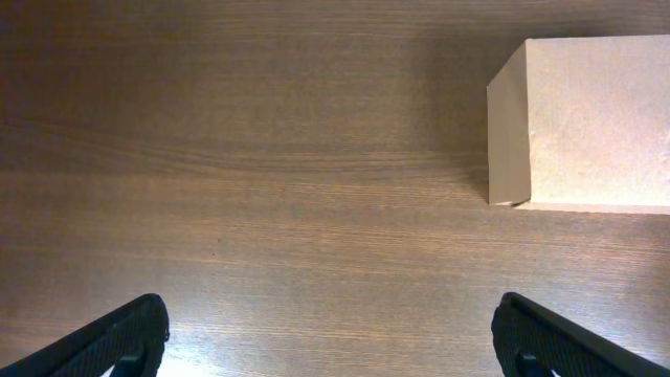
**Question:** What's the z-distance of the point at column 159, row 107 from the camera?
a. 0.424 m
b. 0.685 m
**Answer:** a. 0.424 m

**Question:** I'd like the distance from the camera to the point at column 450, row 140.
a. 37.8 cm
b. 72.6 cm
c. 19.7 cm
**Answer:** a. 37.8 cm

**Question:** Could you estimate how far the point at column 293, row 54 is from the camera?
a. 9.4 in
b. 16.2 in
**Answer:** b. 16.2 in

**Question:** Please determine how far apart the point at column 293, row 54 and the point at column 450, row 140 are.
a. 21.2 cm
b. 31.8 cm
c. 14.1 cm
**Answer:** a. 21.2 cm

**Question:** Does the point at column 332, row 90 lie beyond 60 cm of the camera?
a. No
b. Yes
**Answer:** a. No

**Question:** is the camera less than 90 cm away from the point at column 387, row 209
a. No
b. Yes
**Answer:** b. Yes

